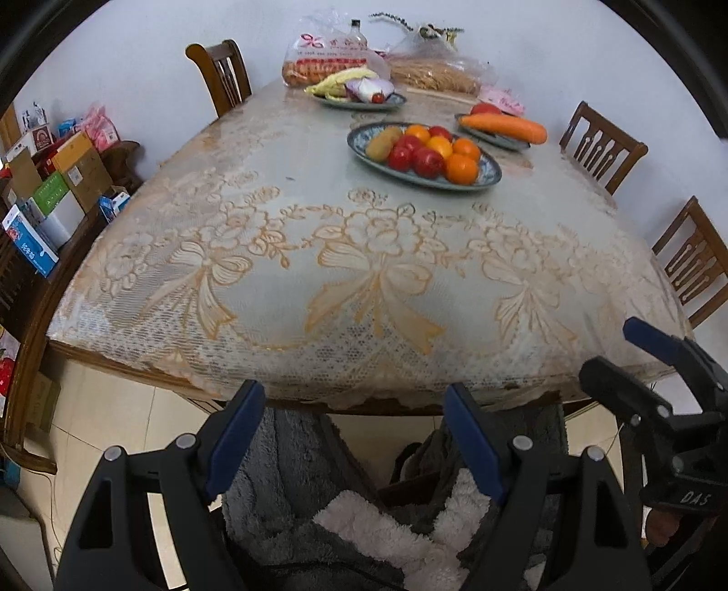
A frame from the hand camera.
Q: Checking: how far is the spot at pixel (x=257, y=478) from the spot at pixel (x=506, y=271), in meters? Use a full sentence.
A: The vector from the spot at pixel (x=257, y=478) to the spot at pixel (x=506, y=271) has a length of 0.330 m.
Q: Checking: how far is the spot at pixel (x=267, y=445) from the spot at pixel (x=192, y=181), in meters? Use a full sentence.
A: The vector from the spot at pixel (x=267, y=445) to the spot at pixel (x=192, y=181) has a length of 0.315 m.
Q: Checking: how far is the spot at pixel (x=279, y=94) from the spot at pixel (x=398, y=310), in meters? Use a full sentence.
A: The vector from the spot at pixel (x=279, y=94) to the spot at pixel (x=398, y=310) has a length of 0.611 m.
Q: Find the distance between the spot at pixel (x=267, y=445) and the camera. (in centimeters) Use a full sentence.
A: The camera is separated from the spot at pixel (x=267, y=445) by 29.7 cm.
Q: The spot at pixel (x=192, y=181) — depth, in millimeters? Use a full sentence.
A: The range from the camera to the spot at pixel (x=192, y=181) is 243 mm.
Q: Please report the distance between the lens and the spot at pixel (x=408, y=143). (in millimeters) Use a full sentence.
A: The estimated depth of the spot at pixel (x=408, y=143) from the camera is 238 mm.
